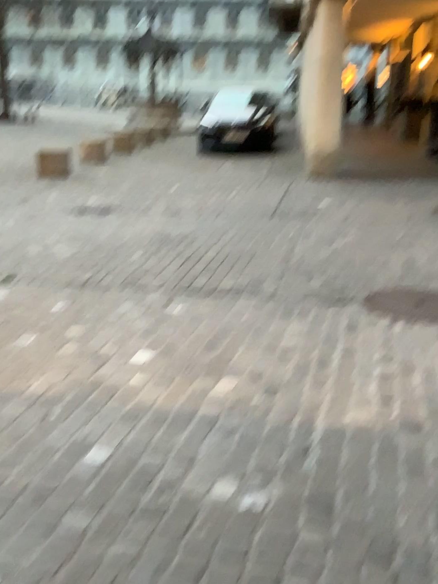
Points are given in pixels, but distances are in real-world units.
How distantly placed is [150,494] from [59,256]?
2.88 metres

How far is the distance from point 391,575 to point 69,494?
1073 millimetres

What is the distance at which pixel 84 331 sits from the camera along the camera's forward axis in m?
3.75

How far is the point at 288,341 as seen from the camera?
3.62 metres

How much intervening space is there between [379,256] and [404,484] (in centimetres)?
277

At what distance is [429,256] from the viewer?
4.87 m

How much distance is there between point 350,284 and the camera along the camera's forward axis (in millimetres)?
4431

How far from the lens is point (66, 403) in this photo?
2.94 meters

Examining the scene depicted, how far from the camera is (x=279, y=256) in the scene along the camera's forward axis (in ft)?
15.9

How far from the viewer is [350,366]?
333 cm

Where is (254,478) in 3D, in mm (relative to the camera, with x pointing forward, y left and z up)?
(2334, -123, -658)

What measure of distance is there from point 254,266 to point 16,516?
9.34 ft

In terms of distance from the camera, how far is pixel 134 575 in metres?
1.86

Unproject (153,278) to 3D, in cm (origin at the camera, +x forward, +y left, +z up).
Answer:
(451, 44, 9)

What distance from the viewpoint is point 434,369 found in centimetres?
329

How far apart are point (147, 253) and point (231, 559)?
10.4 feet

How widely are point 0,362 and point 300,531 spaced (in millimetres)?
1896

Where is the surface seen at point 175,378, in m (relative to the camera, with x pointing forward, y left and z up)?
(3.18, 0.21, -0.41)
